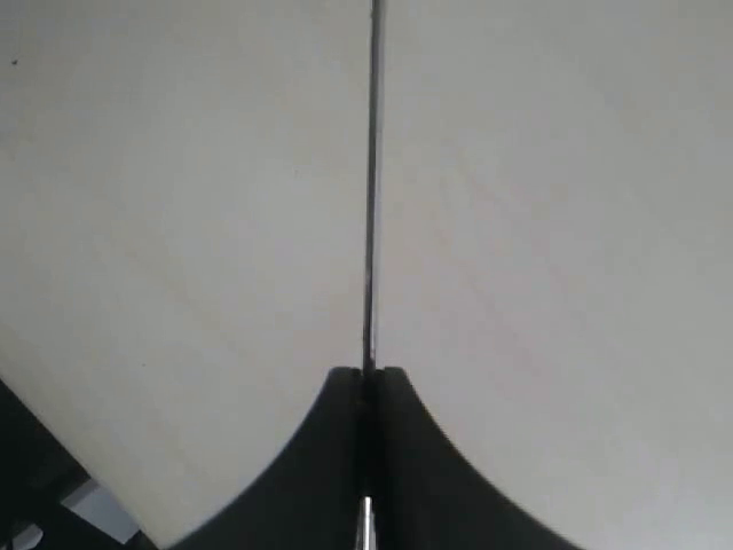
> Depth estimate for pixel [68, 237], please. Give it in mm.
Maybe 234 mm.
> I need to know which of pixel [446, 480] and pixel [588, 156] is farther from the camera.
Probably pixel [588, 156].
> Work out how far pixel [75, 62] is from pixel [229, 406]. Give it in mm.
Around 156 mm.
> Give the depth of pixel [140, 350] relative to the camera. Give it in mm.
The camera is 236 mm from pixel [140, 350].
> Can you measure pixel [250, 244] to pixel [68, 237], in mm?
Close to 73 mm.
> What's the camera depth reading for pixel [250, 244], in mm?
Estimated at 241 mm.
